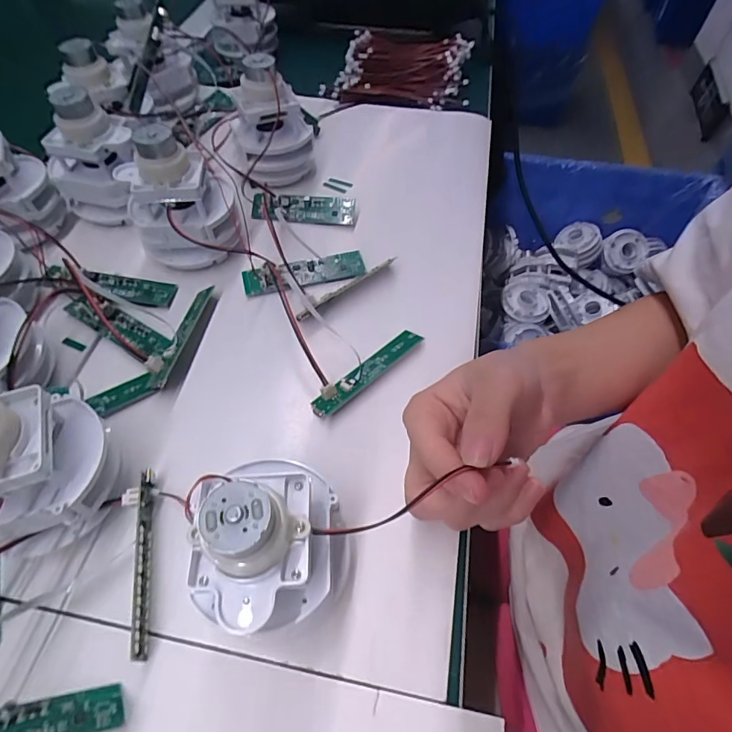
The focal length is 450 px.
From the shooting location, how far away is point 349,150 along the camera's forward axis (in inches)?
17.38

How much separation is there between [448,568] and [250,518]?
0.117 m

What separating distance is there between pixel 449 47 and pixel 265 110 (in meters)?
0.270

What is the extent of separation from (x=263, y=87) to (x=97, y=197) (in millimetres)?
149

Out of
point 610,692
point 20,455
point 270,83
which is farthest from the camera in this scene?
point 270,83

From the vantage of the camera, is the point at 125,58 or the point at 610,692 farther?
the point at 125,58

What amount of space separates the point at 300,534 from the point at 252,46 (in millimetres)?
537

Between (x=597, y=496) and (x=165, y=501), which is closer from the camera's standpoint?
(x=165, y=501)

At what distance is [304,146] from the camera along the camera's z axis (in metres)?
0.368

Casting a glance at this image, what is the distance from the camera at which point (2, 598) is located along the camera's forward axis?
0.210m

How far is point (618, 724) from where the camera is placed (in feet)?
0.826

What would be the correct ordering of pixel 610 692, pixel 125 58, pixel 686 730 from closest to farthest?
pixel 686 730, pixel 610 692, pixel 125 58

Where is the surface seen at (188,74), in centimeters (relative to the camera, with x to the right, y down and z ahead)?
(-17.0, -28.0, 43.3)

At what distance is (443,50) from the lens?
484 millimetres

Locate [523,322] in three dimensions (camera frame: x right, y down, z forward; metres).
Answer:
(0.217, -0.060, 0.618)

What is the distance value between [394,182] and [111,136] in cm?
26.9

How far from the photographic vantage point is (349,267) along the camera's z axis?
326 millimetres

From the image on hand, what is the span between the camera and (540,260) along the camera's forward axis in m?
0.736

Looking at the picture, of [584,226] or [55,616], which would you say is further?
[584,226]

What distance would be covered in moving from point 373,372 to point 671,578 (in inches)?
7.23

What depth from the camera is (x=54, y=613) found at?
8.16 inches

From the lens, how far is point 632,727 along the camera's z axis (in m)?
0.243

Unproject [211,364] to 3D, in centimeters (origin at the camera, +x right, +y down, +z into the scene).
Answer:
(-9.9, -0.1, 28.9)
